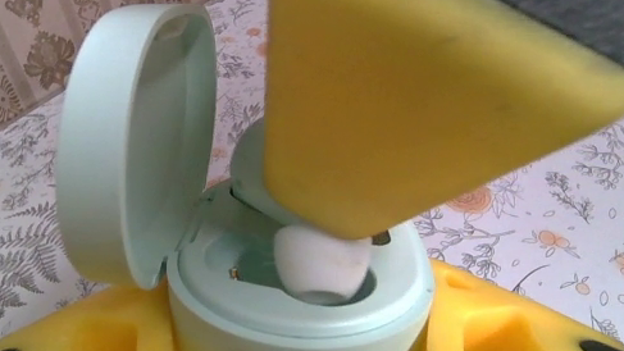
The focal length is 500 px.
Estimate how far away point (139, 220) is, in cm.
7.5
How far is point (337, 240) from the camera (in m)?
0.06
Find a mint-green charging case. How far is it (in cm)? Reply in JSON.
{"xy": [297, 324], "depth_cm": 5.7}
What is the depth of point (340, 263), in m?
0.06
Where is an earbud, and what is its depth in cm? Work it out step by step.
Pixel: (323, 263)
Endpoints: (274, 258), (366, 276)
Size in pixels = sqrt((366 - 274)**2 + (276 - 258)**2) = 94 px
True size ~ 1.2 cm
Distance = focal length * true size / size in pixels = 500 * 1.2 / 94 = 6.4 cm
